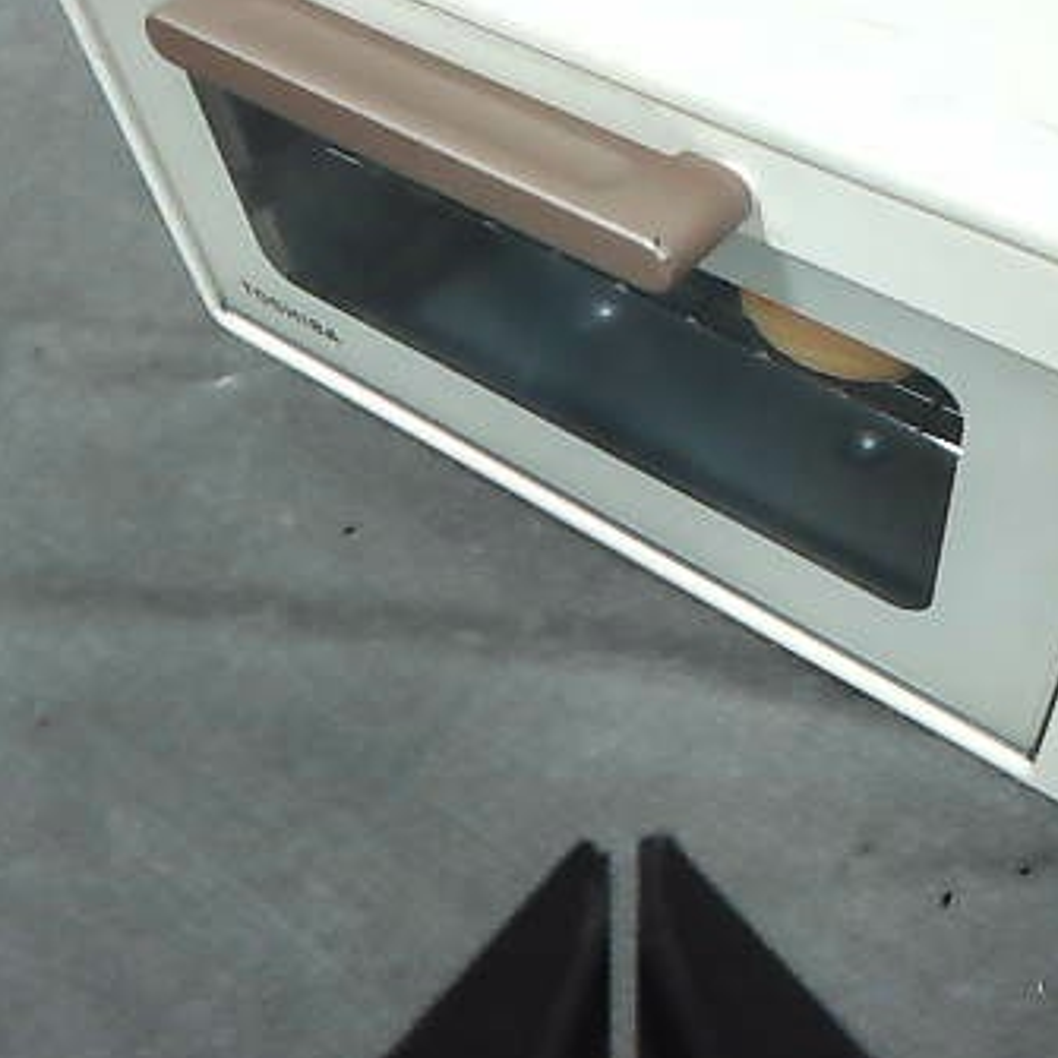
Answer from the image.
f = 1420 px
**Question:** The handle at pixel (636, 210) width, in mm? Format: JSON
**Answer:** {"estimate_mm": 25}

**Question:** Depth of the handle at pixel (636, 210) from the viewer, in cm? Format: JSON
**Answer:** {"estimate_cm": 26}

